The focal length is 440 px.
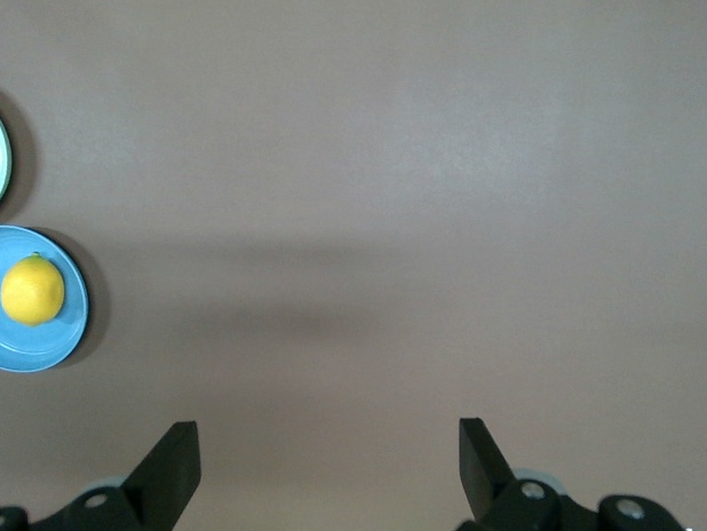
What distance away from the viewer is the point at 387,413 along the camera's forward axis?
0.589 meters

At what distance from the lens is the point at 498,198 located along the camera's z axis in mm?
535

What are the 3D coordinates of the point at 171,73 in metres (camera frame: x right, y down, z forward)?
(-0.225, -0.237, 0.545)

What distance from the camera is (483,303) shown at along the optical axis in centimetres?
55.7

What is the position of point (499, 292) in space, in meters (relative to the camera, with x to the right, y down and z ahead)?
(0.183, 0.034, 0.553)

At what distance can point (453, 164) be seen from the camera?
1.750ft

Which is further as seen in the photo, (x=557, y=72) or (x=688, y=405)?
(x=688, y=405)

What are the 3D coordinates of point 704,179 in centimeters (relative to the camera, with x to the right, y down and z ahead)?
(41.4, -10.2, 51.2)

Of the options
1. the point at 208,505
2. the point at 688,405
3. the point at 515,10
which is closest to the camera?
the point at 515,10

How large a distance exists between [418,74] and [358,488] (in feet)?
1.786

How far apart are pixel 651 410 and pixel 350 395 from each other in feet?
1.275

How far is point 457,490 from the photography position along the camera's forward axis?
0.598 m

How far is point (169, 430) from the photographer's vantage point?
5.58 inches

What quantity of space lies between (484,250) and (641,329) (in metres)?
0.221

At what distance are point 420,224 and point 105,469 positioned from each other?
56.5 centimetres

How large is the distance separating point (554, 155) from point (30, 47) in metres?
0.660

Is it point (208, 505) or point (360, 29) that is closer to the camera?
point (360, 29)

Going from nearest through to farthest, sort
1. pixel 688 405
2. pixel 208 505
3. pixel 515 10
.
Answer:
pixel 515 10, pixel 688 405, pixel 208 505

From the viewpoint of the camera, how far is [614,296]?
54.2 centimetres

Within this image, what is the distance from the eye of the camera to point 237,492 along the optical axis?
0.624m

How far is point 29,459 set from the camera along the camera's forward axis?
2.113ft
